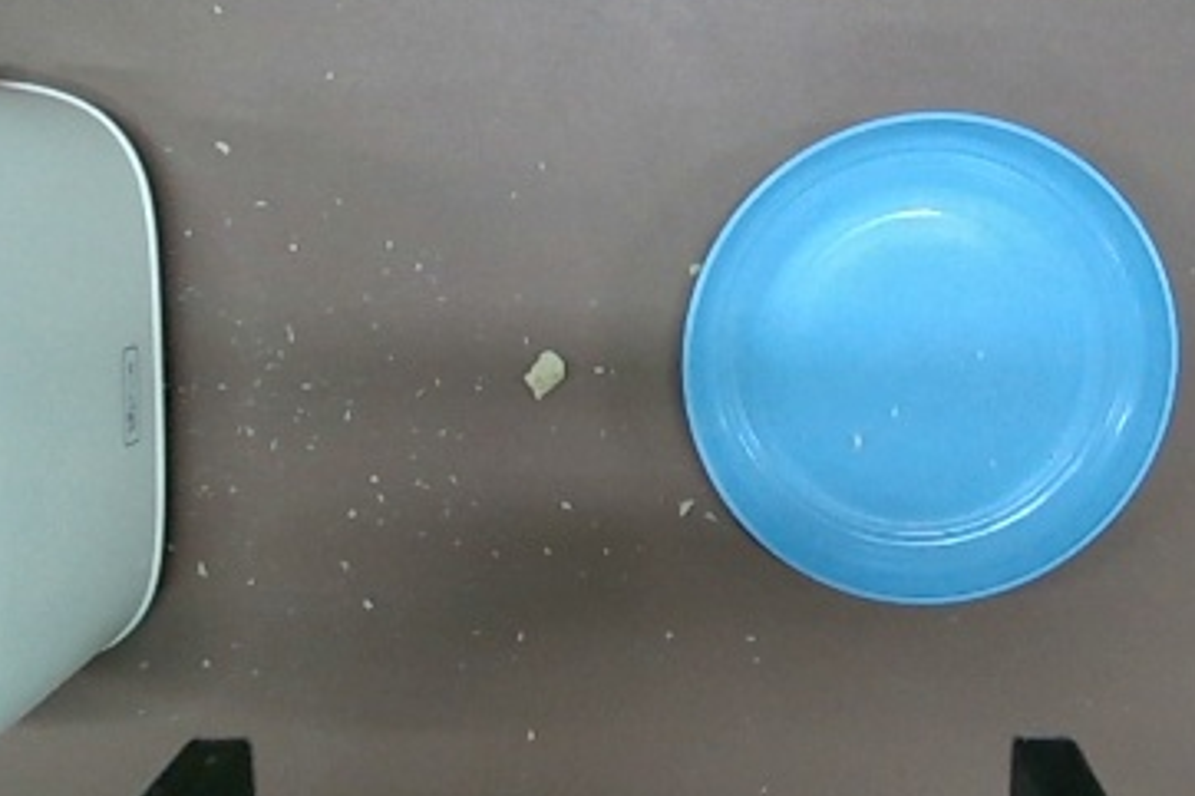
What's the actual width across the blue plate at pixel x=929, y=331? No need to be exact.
198 millimetres
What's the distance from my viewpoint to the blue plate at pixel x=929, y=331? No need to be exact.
524 millimetres
